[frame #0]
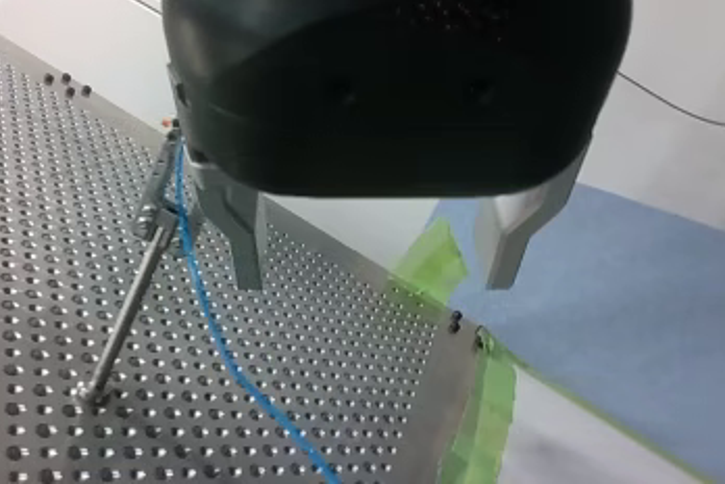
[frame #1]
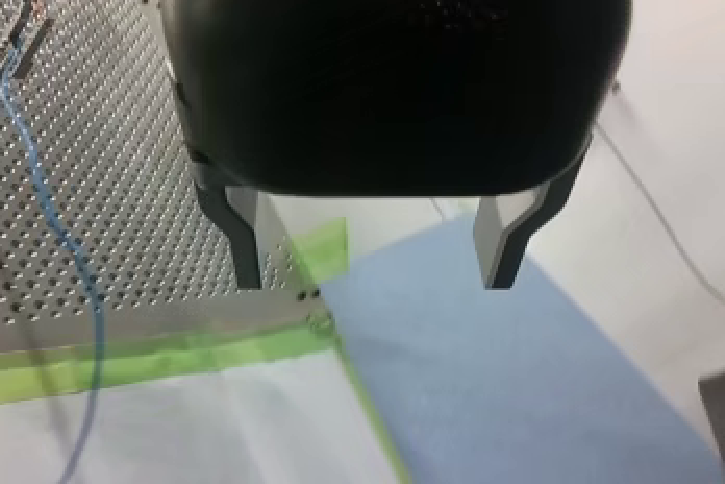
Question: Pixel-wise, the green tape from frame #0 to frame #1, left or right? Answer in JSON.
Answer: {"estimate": "left"}

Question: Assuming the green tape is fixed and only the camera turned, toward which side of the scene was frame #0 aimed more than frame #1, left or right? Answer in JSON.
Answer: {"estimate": "left"}

